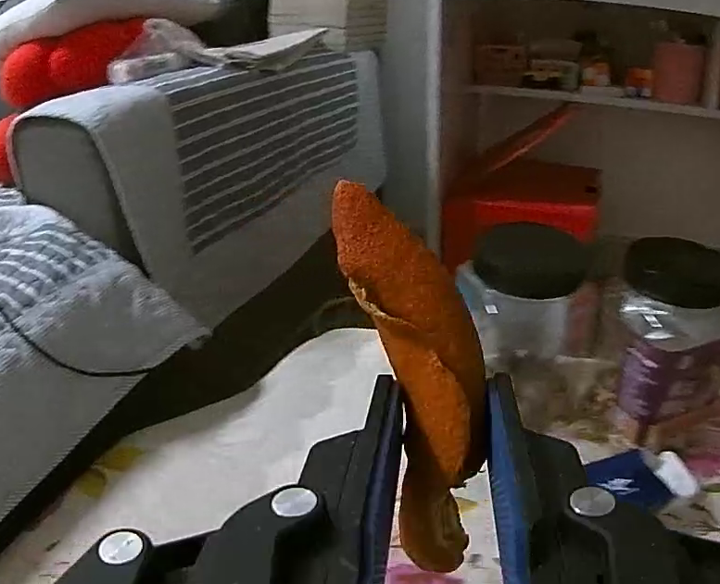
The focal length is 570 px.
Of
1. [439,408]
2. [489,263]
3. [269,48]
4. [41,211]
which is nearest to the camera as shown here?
[439,408]

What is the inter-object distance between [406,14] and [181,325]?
2.931 feet

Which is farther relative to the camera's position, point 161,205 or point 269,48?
point 269,48

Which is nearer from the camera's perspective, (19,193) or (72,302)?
(72,302)

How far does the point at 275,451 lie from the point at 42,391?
20.5cm

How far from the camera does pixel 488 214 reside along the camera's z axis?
0.936m

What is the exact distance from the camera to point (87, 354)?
0.465 metres

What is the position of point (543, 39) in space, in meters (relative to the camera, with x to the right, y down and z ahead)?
(0.338, -0.480, 0.965)

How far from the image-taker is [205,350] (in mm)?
714

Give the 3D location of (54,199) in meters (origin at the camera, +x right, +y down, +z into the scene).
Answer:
(-0.368, -0.102, 0.604)

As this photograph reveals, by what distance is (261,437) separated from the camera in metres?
0.483

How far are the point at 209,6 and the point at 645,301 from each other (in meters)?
0.930

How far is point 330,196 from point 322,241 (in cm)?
8.2

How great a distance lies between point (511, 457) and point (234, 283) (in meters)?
0.725

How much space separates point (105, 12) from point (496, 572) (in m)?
0.877

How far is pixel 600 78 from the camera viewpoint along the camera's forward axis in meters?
0.944

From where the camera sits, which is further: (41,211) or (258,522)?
(41,211)

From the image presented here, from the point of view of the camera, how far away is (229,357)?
73.4 centimetres

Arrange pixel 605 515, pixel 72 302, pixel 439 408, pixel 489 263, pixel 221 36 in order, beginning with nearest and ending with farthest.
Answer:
1. pixel 605 515
2. pixel 439 408
3. pixel 489 263
4. pixel 72 302
5. pixel 221 36

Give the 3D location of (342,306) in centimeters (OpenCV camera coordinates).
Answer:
(-3.5, 2.9, 113.7)

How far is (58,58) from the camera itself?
0.723m

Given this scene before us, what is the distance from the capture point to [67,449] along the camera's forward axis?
0.425 metres

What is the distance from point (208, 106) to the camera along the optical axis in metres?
0.670
